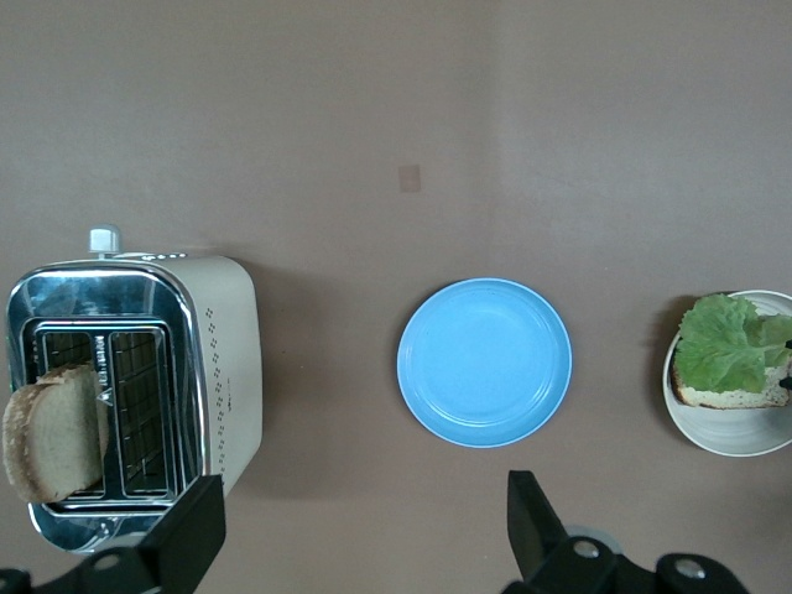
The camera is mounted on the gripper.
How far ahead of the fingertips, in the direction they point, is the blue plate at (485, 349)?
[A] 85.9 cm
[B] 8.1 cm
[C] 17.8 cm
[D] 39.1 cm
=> [D] 39.1 cm
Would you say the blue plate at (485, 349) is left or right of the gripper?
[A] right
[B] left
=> [A] right
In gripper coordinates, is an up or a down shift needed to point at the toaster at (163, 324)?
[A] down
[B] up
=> [B] up
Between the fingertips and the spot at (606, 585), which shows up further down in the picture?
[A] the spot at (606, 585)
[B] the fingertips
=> [A] the spot at (606, 585)
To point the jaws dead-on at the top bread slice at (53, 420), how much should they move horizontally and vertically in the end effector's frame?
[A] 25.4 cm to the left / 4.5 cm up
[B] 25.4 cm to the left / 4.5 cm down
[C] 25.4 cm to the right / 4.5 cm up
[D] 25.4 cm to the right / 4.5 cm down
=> [B] 25.4 cm to the left / 4.5 cm down
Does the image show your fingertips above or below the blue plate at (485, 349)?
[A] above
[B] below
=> [B] below
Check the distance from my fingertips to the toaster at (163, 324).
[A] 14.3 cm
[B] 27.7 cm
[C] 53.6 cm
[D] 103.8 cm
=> [B] 27.7 cm
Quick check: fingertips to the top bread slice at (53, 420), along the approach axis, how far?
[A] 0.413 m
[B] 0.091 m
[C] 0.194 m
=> [C] 0.194 m
